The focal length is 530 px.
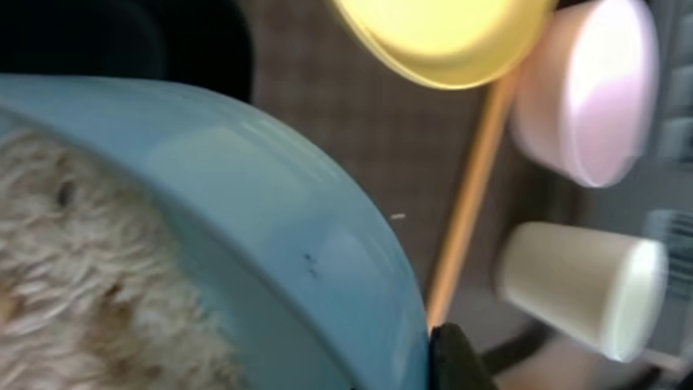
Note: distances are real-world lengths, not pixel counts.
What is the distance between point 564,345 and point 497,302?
0.135 meters

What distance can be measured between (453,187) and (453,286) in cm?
6.2

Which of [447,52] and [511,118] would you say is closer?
[447,52]

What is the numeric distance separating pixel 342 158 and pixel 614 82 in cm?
22.4

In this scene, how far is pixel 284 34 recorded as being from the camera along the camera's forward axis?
0.210 meters

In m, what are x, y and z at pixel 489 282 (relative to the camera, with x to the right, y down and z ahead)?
(0.095, 0.058, 0.341)

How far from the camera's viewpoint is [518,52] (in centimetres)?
27.9

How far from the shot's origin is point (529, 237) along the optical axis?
0.336 meters

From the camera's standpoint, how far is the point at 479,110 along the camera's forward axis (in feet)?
0.977

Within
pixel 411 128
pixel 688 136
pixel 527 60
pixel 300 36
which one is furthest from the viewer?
pixel 688 136

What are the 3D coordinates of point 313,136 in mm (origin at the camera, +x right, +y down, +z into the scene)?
(-13, -26, 230)

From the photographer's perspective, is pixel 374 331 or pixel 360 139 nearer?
pixel 374 331

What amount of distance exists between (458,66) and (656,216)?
0.228 m

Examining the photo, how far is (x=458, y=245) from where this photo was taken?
0.996ft

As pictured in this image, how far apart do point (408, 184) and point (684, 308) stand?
25.8 cm

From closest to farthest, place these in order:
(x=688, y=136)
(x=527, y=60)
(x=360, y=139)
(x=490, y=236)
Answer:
(x=360, y=139) < (x=527, y=60) < (x=490, y=236) < (x=688, y=136)

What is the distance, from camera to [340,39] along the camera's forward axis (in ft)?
0.746

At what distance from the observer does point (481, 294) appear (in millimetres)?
338

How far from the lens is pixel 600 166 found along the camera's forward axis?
33.0cm

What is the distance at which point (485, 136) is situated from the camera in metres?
0.302

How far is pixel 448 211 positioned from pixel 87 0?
20.3 centimetres

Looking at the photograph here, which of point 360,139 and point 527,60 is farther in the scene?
point 527,60

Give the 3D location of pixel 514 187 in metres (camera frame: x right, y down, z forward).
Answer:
(0.112, -0.005, 0.338)
